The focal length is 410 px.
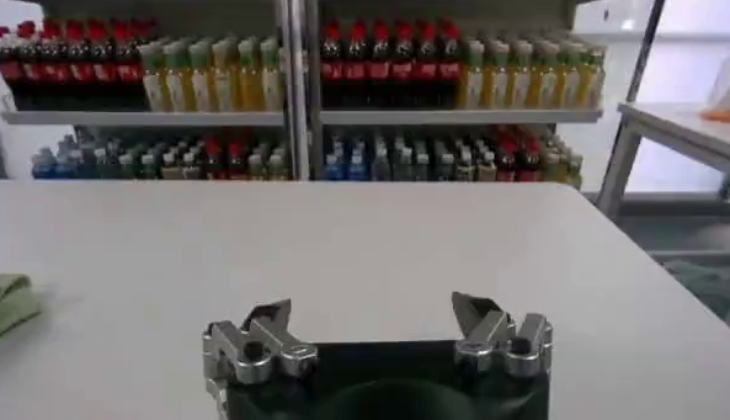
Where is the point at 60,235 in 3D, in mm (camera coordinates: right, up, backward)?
(-360, -31, -476)

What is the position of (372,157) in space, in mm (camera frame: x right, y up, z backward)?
(25, 178, -1394)

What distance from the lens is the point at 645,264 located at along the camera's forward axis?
0.432 m

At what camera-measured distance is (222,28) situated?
1.453m

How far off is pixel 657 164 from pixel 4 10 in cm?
307.9

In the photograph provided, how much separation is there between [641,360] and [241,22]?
1.519m

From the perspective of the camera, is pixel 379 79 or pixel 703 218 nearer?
pixel 379 79

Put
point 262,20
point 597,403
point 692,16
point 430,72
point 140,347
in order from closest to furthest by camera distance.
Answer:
point 597,403 → point 140,347 → point 430,72 → point 262,20 → point 692,16

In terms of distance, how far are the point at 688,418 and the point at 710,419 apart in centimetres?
1.4

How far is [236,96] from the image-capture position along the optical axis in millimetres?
1274

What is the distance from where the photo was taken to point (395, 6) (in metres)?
1.413

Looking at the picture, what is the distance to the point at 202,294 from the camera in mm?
382

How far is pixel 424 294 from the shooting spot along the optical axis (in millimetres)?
384

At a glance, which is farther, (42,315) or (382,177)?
(382,177)

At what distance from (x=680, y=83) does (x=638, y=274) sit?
198.1 centimetres

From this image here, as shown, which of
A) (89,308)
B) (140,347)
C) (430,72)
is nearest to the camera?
(140,347)

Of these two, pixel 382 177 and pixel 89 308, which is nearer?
pixel 89 308

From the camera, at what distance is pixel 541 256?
17.54 inches

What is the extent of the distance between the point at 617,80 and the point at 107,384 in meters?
1.908

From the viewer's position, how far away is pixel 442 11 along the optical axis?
1.437 m

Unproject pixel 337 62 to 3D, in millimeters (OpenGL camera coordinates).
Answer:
(-81, 440, -1228)

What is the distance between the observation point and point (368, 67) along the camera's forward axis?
4.068 feet

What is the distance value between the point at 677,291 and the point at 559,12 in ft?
4.580
